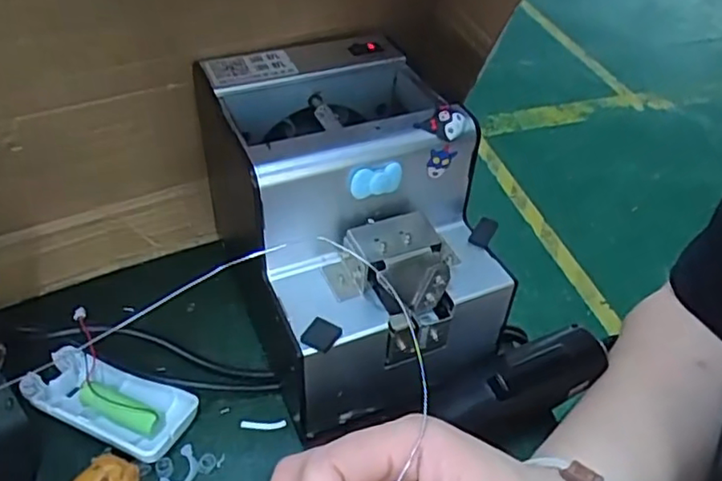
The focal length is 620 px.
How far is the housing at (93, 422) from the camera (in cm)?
34.8
